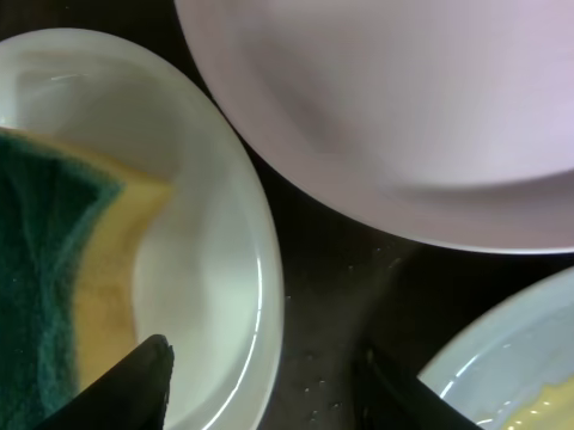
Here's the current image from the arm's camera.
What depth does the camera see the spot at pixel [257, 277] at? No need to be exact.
Looks like 14 cm.

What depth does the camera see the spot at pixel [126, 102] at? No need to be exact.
Looks like 15 cm.

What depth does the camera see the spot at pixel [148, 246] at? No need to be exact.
Looks like 15 cm.

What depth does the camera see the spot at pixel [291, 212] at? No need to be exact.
Looks like 14 cm.

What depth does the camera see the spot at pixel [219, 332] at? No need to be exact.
Looks like 15 cm.

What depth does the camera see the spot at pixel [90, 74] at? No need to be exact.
Looks like 16 cm.

